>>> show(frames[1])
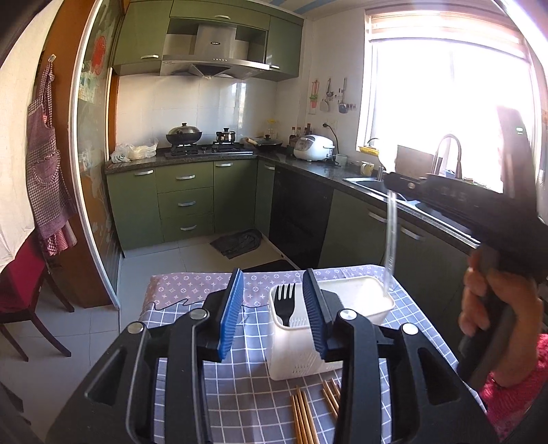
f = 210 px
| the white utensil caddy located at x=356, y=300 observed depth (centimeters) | 25.9 |
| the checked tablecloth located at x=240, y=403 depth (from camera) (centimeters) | 21.2 |
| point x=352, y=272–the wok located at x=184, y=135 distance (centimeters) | 160.5 |
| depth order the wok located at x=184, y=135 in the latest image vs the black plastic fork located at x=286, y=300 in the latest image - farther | wok |
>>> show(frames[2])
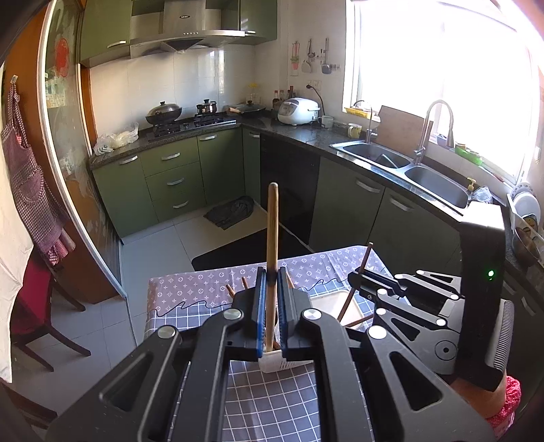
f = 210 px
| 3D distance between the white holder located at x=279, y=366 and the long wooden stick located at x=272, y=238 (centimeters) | 26.3 |
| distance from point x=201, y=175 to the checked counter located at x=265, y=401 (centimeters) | 169.1 |
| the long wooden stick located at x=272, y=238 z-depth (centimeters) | 11.5 |
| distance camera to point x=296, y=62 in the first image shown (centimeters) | 166.9 |
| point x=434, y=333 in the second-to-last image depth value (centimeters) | 30.6 |
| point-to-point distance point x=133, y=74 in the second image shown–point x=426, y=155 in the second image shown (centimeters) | 240.1 |
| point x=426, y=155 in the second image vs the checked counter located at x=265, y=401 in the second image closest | checked counter located at x=265, y=401 in the second image |
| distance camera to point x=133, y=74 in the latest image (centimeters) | 121.7 |
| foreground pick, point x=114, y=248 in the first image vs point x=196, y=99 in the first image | point x=114, y=248 in the first image |
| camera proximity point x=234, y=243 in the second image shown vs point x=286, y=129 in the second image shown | point x=286, y=129 in the second image shown |
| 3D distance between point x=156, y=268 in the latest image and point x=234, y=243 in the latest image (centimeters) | 64.3 |
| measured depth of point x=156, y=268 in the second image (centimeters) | 138.3 |
